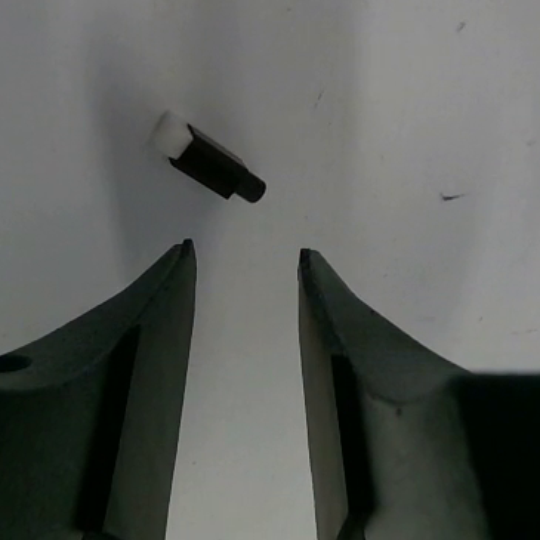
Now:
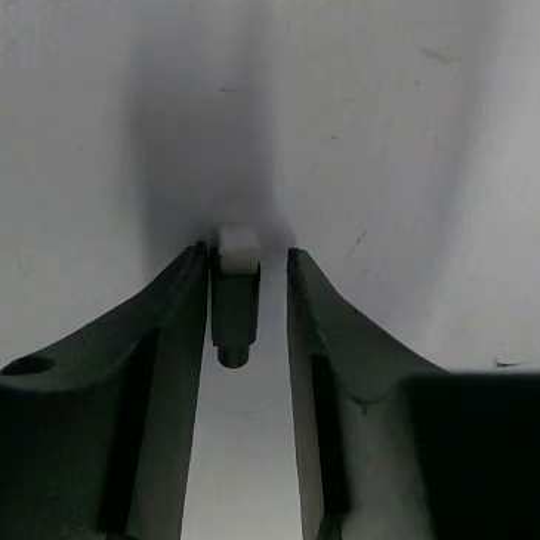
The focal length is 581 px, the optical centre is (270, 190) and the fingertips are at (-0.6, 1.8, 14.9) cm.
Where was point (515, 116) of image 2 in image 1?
out of view
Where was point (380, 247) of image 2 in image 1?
[338, 101]
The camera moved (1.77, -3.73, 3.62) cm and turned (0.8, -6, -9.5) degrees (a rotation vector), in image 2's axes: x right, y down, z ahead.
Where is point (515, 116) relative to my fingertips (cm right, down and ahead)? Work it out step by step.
Match in image 1: out of view, so can't triangulate
Depth: about 14.5 cm
Right of the camera = (x - centre x) * depth / focal length = (515 - 270) * 14.5 / 581 = 6.1 cm
Down from the camera = (y - centre y) * depth / focal length = (116 - 190) * 14.5 / 581 = -1.8 cm
Offset = (right, down, depth) - fingertips = (6.1, -1.8, 14.5) - (-0.6, 1.8, 14.9) = (6.7, -3.6, -0.4) cm
Between the fingers? no
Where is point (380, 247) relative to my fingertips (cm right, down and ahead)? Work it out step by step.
Match in image 1: (338, 101)
Lens distortion: small
Without the rotation = (338, 101) rotated by (-0.8, 6, 9.5) degrees = (414, 125)
Disparity in y = 125 - 247 = -122 px
Pixels from centre = 125 - 190 = -65 px
Depth = (focal length * move down - pixels from centre * move ahead) / disparity = (581 * (-3.73) - (-65) * 3.62) / (-122) = (-2167.13 - (-235.3)) / (-122) = -1931.83 / (-122) = 15.8 cm
Right of the camera = (x - centre x) * depth / focal length = (380 - 270) * 15.8 / 581 = 3.0 cm
Down from the camera = (y - centre y) * depth / focal length = (247 - 190) * 15.8 / 581 = 1.6 cm
Offset = (right, down, depth) - fingertips = (3.0, 1.6, 15.8) - (-0.6, 1.8, 14.9) = (3.6, -0.2, 0.9) cm
Between the fingers? maybe
